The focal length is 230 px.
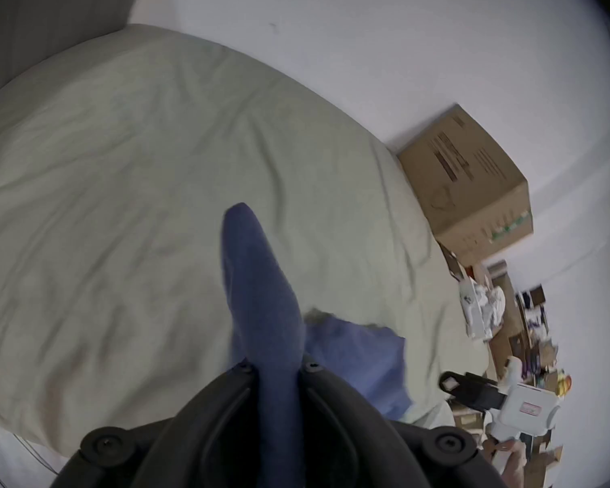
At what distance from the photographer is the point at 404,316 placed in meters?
0.455

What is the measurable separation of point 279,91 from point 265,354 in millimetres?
844

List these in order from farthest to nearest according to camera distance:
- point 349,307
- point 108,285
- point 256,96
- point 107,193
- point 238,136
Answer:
point 256,96, point 238,136, point 349,307, point 107,193, point 108,285

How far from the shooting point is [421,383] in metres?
0.392

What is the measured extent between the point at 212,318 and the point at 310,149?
48.0cm

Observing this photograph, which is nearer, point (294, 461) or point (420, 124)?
point (294, 461)

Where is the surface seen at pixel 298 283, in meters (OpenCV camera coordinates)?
(-0.009, 0.056, 0.319)

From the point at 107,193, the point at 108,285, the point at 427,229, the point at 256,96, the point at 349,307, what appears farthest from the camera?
the point at 427,229

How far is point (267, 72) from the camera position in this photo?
0.757 meters

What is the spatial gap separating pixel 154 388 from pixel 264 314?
0.542 feet

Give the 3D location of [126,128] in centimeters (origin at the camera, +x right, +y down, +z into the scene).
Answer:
(-27.4, -19.3, 26.0)

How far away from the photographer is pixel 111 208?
0.201m

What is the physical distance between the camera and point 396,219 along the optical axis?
0.675 metres

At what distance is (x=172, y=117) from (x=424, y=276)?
0.731m

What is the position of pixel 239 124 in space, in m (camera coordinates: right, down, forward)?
(-0.132, -0.254, 0.431)

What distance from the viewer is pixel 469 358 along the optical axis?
0.635 m

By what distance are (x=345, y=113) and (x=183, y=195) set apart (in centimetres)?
102.2

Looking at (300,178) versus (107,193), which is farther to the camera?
(300,178)

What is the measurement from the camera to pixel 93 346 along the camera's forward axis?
0.132 metres

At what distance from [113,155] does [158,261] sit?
0.181 meters

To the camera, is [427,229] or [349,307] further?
[427,229]

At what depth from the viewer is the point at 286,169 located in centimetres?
44.3

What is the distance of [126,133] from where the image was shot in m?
0.256
